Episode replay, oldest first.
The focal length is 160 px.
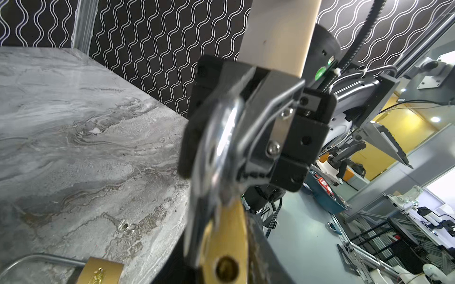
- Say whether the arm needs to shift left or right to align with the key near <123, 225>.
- left
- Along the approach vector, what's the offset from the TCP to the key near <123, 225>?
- 0.113 m
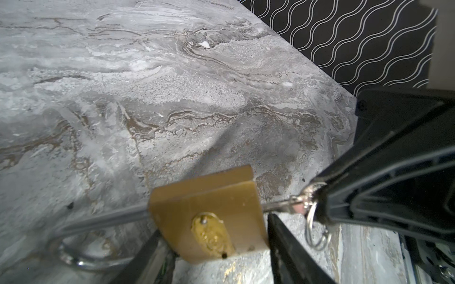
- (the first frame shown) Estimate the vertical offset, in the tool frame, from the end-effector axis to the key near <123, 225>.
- 0.162 m down
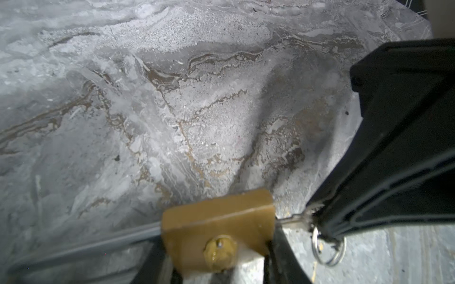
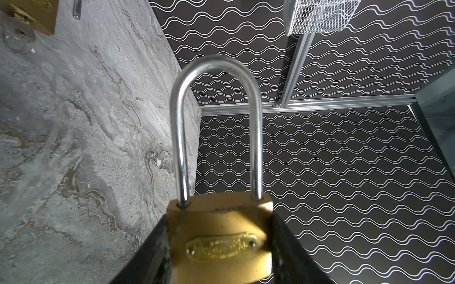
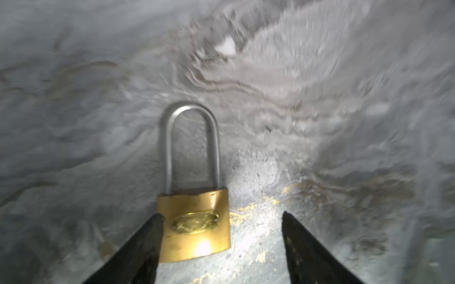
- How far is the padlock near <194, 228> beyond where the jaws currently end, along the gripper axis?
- 0.018 m
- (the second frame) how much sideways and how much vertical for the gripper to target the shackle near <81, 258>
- 0.087 m left, then 0.021 m down
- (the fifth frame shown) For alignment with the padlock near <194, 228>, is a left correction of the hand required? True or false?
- true
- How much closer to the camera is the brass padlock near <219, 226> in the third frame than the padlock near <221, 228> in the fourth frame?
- 0.023 m
